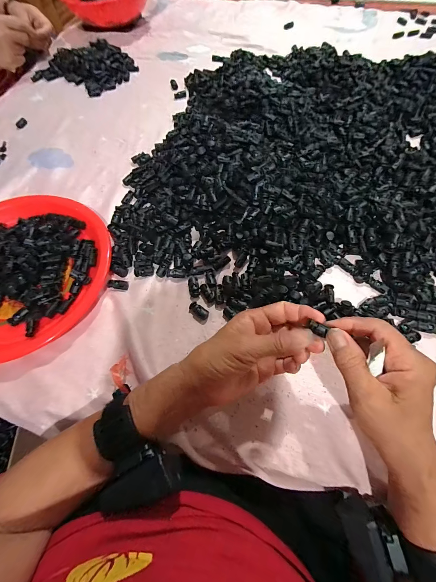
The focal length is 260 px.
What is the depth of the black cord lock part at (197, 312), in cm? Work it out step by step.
Endpoints: (189, 305), (207, 318)
Physical span: about 3.0 cm
Apparent span = sqrt((207 - 189)^2 + (318 - 305)^2) = 22 px
Distance = focal length * physical span / apparent span = 260 * 3.0 / 22 = 35.5 cm
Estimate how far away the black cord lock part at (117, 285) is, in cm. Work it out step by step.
Endpoints: (107, 283), (128, 286)
Physical span: about 3.1 cm
Apparent span = sqrt((128 - 107)^2 + (286 - 283)^2) = 21 px
Distance = focal length * physical span / apparent span = 260 * 3.1 / 21 = 38.4 cm
